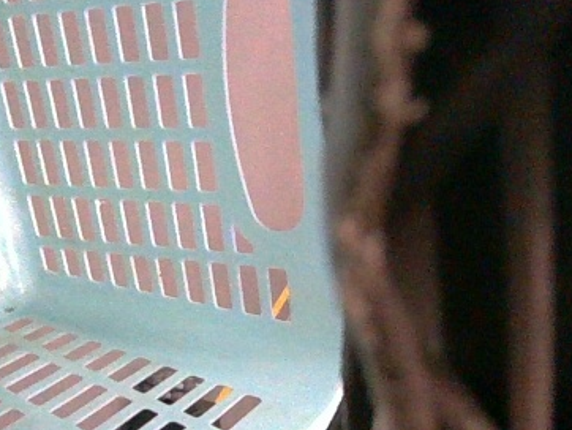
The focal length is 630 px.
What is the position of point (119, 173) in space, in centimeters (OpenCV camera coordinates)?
(-7.3, -1.8, 28.7)

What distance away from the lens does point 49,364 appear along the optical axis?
0.29 metres

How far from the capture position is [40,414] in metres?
0.26

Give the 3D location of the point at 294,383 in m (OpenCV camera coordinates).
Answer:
(0.004, 0.068, 0.252)

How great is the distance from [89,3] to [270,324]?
14.9 cm

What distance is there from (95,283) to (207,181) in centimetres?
9.0

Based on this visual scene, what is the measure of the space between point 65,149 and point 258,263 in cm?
10.6

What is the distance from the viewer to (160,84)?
0.863 feet

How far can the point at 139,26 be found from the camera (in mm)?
260

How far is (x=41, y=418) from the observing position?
253mm

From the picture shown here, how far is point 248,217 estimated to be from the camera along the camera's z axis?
0.863ft

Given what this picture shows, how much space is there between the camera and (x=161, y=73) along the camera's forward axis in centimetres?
26.1

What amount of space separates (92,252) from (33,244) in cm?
3.7

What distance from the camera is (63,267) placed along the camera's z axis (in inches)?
12.58

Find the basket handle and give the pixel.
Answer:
(299, 103)
